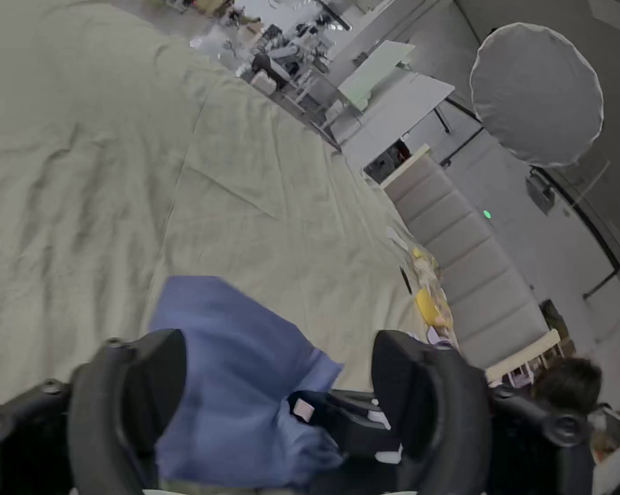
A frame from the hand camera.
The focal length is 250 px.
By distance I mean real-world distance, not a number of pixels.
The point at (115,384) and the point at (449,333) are 1.02 m apart.
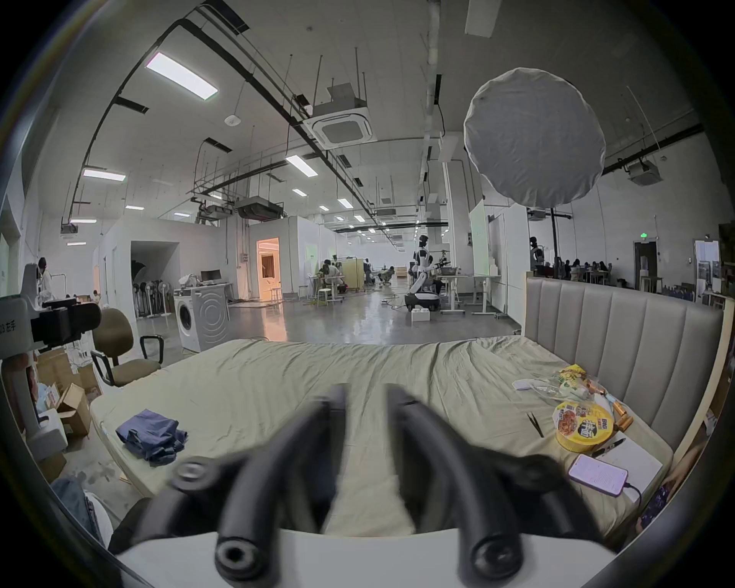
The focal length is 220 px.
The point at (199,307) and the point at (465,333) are 3.53 m apart.
